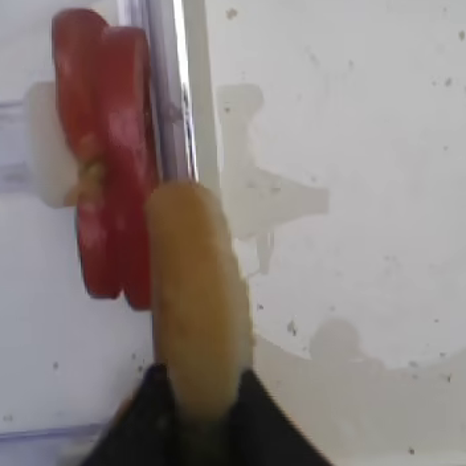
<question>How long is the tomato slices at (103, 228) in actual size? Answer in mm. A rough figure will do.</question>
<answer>88mm</answer>
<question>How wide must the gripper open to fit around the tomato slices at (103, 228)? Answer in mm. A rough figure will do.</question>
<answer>25mm</answer>
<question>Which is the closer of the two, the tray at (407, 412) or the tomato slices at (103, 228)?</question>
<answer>the tomato slices</answer>
